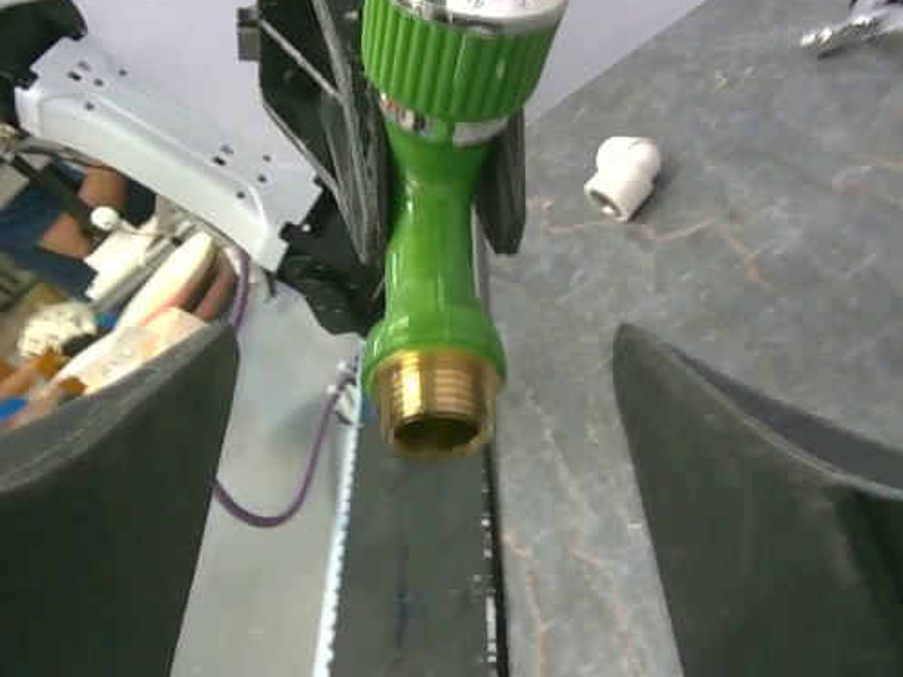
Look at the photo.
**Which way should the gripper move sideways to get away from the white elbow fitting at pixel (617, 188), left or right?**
left

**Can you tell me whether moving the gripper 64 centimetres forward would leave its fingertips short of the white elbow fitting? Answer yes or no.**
No.

